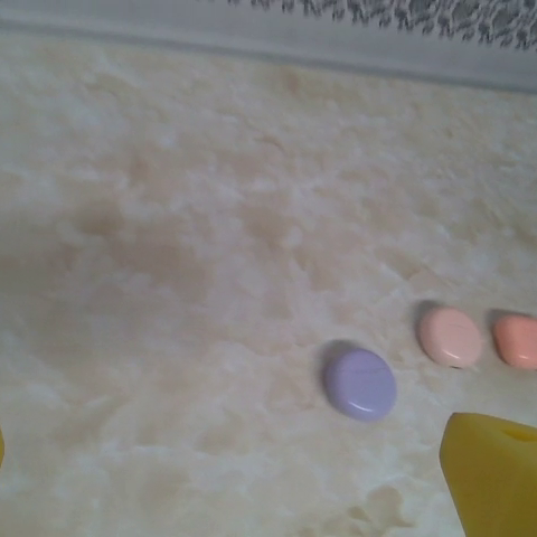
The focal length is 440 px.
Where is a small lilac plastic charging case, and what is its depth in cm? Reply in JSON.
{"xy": [358, 379], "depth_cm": 30.1}
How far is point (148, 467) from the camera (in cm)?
25.9
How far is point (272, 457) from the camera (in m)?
0.279
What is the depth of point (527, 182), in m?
0.483
